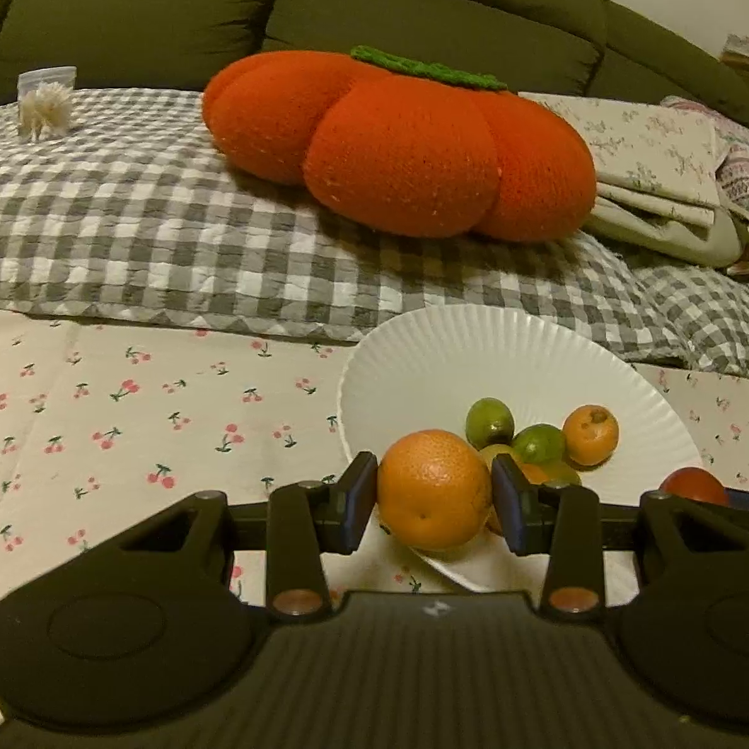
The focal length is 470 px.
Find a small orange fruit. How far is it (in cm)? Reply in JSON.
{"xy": [432, 480], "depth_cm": 14.0}
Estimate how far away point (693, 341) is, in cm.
43.6
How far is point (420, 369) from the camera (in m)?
0.27
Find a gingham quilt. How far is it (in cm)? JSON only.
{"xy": [124, 218], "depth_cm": 25.6}
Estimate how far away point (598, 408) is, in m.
0.26
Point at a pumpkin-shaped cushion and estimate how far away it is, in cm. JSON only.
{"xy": [404, 155], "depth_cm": 26.9}
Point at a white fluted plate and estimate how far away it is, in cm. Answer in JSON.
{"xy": [418, 371], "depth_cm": 26.7}
